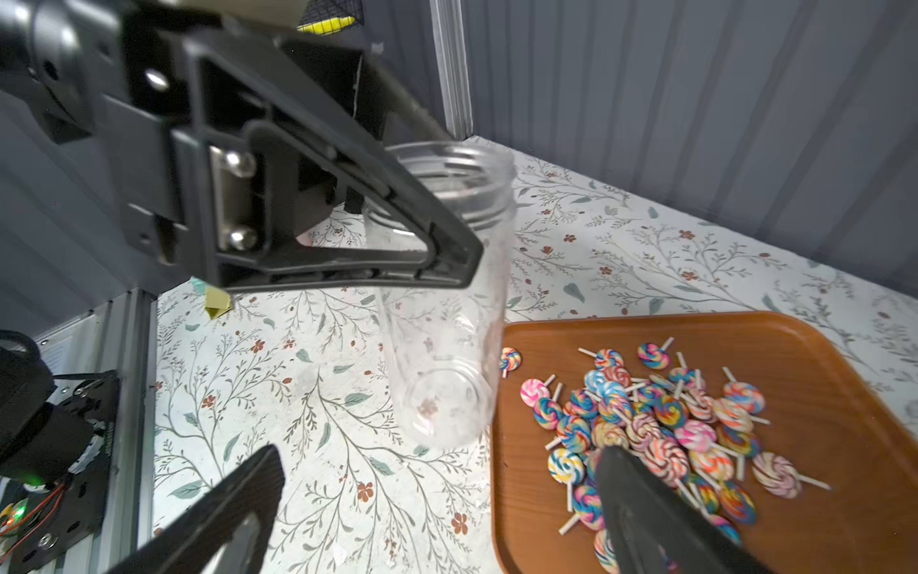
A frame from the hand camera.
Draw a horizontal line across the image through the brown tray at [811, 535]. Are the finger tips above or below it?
Above
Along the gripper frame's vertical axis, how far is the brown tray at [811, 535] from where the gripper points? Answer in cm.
14.9cm down
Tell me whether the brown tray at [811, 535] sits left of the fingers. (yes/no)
No
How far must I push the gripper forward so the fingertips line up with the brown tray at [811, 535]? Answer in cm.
6.2cm
